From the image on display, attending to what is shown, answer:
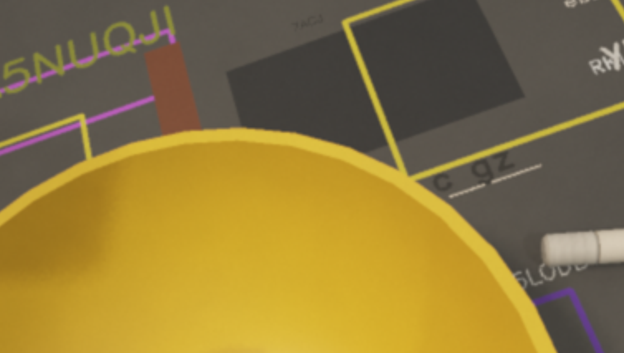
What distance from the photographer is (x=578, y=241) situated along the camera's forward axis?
0.538 ft

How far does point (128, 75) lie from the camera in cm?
23.3

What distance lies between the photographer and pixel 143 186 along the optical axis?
0.506 ft

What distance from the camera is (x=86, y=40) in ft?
0.80

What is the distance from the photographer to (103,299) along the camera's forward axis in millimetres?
166

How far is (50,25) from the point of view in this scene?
0.25 meters

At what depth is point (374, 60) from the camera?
0.21 meters
